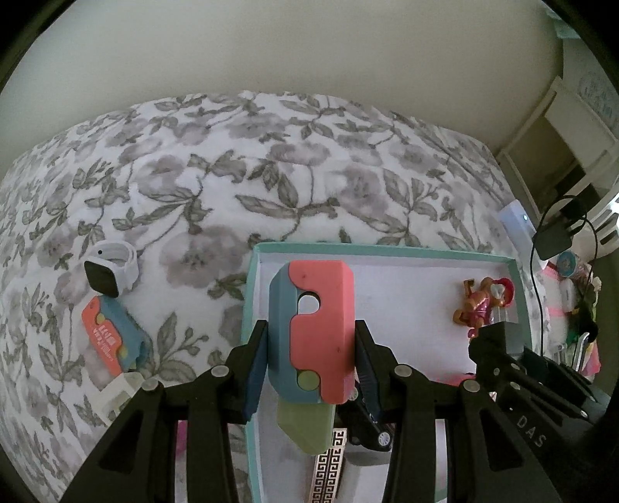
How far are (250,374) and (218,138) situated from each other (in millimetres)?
265

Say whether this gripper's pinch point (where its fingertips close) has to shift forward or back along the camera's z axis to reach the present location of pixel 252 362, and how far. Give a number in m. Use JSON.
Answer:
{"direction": "back", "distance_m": 0.046}

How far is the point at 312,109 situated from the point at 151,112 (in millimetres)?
257

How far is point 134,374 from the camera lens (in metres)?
0.131

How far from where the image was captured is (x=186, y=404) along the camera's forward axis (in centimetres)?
6.3

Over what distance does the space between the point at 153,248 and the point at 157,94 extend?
34.4 cm

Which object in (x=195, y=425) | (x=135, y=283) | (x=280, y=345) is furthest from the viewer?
(x=135, y=283)

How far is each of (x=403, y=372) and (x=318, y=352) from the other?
0.040 metres

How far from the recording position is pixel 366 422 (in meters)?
0.128

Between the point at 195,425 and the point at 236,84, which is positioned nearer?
the point at 195,425

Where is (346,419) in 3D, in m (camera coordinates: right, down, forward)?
(0.026, 0.105, 0.138)

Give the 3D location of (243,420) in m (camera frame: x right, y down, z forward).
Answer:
(-0.021, 0.051, 0.064)

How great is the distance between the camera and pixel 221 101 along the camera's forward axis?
0.273m

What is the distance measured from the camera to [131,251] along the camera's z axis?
6.59 inches

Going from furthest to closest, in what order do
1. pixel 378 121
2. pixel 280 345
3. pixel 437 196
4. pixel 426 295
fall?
pixel 378 121 → pixel 437 196 → pixel 426 295 → pixel 280 345

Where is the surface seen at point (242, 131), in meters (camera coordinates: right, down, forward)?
(-0.081, -0.164, 0.249)

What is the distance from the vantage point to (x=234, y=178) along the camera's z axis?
0.706 feet

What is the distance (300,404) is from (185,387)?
5.8 cm

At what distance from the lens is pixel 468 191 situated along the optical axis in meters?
0.275

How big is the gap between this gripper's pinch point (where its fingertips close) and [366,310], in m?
0.075

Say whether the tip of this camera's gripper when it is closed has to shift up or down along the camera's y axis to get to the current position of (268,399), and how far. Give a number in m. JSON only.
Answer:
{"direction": "down", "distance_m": 0.062}

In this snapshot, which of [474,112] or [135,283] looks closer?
[135,283]

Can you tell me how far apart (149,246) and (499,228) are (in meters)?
0.433

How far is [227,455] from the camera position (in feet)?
0.150

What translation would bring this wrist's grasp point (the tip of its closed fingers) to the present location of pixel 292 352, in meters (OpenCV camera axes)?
(-0.007, 0.004, -0.029)

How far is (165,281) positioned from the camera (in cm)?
17.5
